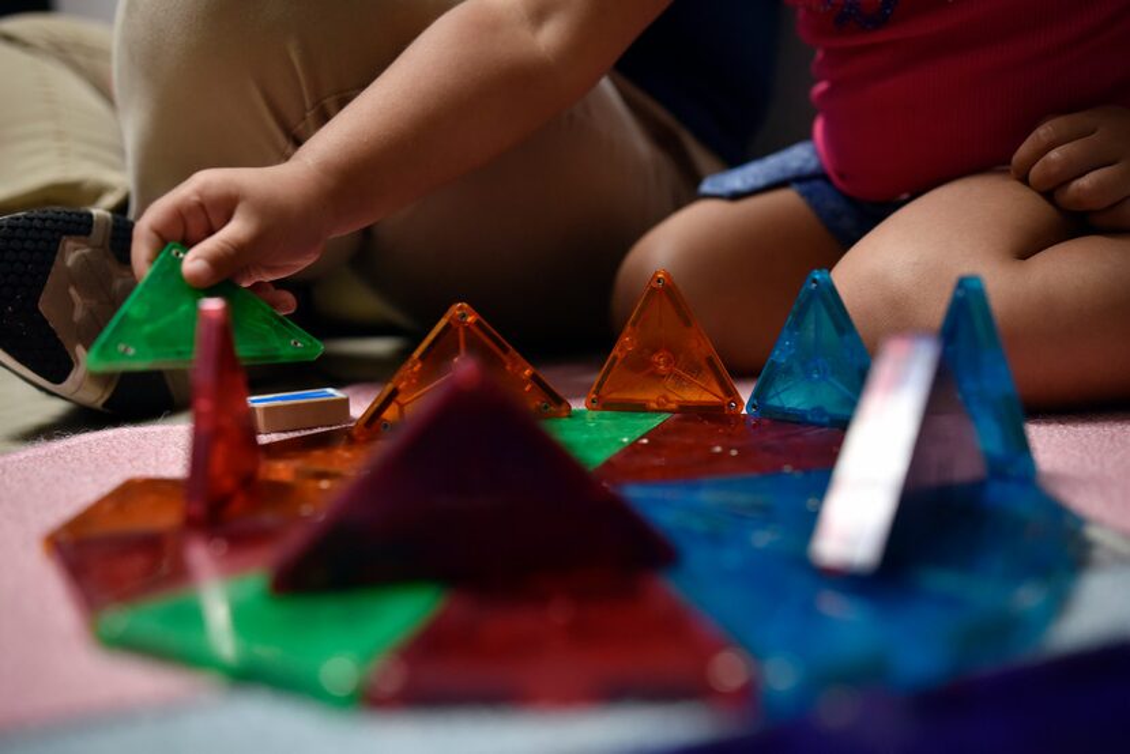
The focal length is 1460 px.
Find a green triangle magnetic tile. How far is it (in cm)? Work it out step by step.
Position in the image: (275, 630)
Edge pixels: (95, 630), (420, 628)
Size in pixels = √((420 − 95)² + (630 − 628)²) = 325 px
Actual size ≈ 8.7 cm
Depth = focal length × actual size / size in pixels = 1460 × 8.7 / 325 = 39.1 cm
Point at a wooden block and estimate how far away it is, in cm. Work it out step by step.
Position in the image: (300, 410)
Edge pixels: (252, 413), (347, 406)
Size in pixels = √((347 − 252)² + (413 − 406)²) = 95 px
Actual size ≈ 4.1 cm
Depth = focal length × actual size / size in pixels = 1460 × 4.1 / 95 = 63.0 cm
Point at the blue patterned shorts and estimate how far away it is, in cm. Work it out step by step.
Position in the image: (808, 185)
Edge pixels: (707, 177), (889, 215)
Size in pixels = √((889 − 707)² + (215 − 177)²) = 186 px
Actual size ≈ 9.8 cm
Depth = focal length × actual size / size in pixels = 1460 × 9.8 / 186 = 76.9 cm
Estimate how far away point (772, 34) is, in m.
0.936
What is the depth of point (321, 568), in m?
0.411
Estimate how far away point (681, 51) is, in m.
0.900
